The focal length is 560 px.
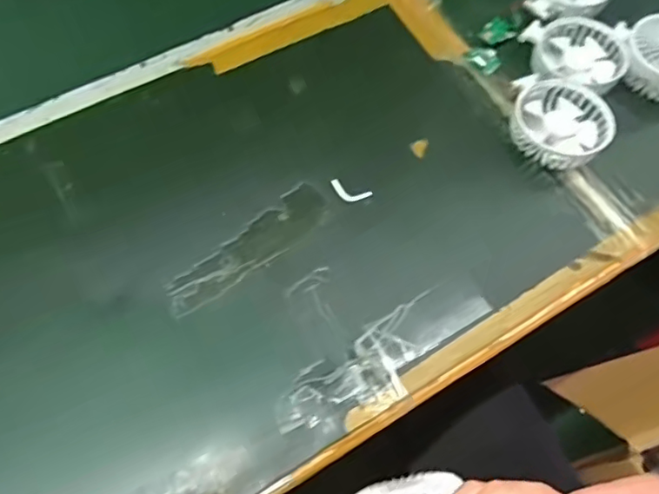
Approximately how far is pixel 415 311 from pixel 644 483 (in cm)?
21.5

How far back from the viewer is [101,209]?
1.680 feet

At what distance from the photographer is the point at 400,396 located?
0.44 m

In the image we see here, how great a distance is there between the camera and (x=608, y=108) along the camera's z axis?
1.725 ft

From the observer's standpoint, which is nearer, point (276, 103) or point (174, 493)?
point (174, 493)

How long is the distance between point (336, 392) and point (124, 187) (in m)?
0.27

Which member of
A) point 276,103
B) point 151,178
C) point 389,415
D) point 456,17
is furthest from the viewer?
point 456,17

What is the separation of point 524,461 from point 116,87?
1.855 ft

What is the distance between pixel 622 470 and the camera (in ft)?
2.01

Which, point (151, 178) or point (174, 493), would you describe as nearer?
point (174, 493)

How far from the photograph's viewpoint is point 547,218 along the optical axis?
535 millimetres

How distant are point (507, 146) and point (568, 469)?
1.082ft

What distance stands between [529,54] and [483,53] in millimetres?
53

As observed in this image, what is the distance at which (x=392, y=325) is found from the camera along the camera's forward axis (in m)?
0.47

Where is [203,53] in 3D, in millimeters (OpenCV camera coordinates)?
(-133, -204, 592)

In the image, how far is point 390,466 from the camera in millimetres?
611

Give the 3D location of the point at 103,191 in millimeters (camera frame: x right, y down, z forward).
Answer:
(-207, -51, 512)

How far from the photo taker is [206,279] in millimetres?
480

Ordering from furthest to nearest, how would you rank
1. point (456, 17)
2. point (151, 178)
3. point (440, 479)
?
point (456, 17)
point (151, 178)
point (440, 479)

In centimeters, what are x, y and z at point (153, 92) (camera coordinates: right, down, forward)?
(-17.5, -15.3, 55.8)

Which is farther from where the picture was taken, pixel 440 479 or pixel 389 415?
pixel 389 415

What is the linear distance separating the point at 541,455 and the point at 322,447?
26.8 cm

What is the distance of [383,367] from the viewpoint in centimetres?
44.9
